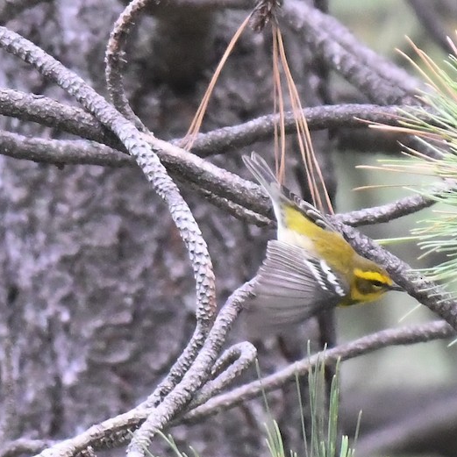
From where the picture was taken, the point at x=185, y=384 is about 72.0 centimeters away.
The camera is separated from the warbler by 97.1 centimeters.
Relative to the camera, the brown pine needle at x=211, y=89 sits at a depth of 92.5 centimeters.
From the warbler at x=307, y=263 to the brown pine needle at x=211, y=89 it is 11.9 centimeters.
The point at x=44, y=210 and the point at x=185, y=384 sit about 38.7 centimeters from each other.
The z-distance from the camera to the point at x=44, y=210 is 106.1 centimeters.
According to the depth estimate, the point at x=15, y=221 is 106.7 centimeters from the camera.
